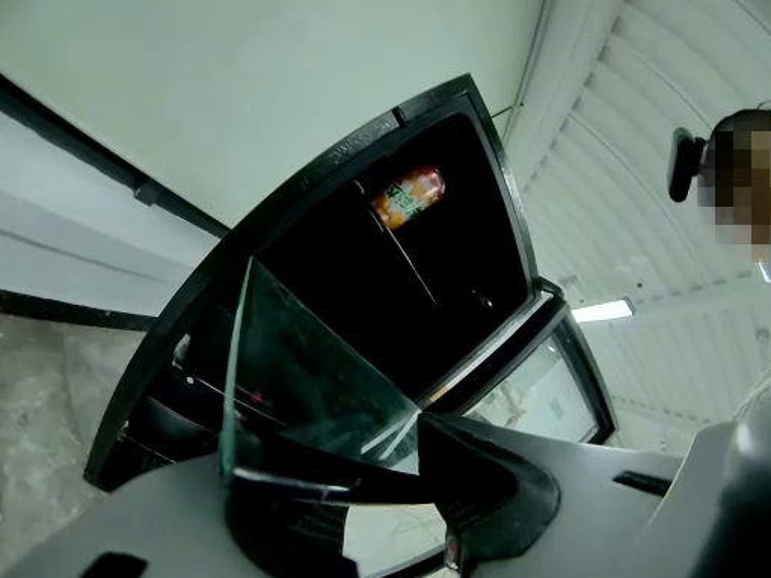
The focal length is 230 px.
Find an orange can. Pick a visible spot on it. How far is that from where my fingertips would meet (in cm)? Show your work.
Where the fingertips would meet: at (400, 412), depth ≈ 11.0 cm
Orange can: at (411, 195), depth ≈ 28.1 cm
Ahead = object depth - fingertip depth = 28.1 - 11.0 = 17.1 cm
Right of the fingertips ≈ 2.7 cm
Down from the fingertips ≈ -20.2 cm
Distance = √(ahead² + right² + down²) = √(17.1² + 2.7² + (-20.2)²) = 26.6 cm
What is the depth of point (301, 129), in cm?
68.6
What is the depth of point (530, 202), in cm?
224.3
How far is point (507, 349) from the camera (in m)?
0.327
